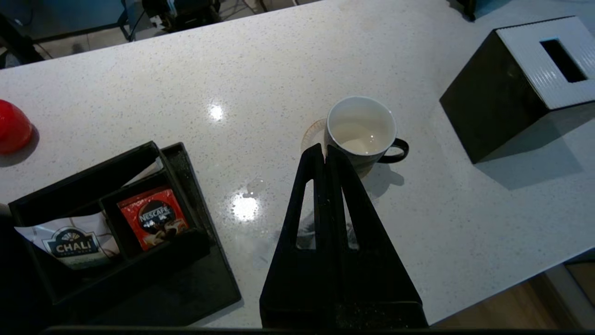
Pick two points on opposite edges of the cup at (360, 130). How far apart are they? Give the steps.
Physical span: about 9.5 cm
Endpoints: (344, 98), (376, 161)
Apparent span = sqrt((376 - 344)^2 + (161 - 98)^2) = 71 px
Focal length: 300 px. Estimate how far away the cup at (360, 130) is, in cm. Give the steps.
Distance = focal length * physical span / apparent span = 300 * 9.5 / 71 = 40.1 cm
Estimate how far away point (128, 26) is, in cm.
137.4
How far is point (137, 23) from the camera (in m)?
1.32
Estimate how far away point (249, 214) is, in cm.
43.9
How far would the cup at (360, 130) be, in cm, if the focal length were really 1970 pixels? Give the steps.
Distance = focal length * physical span / apparent span = 1970 * 9.5 / 71 = 263.6 cm
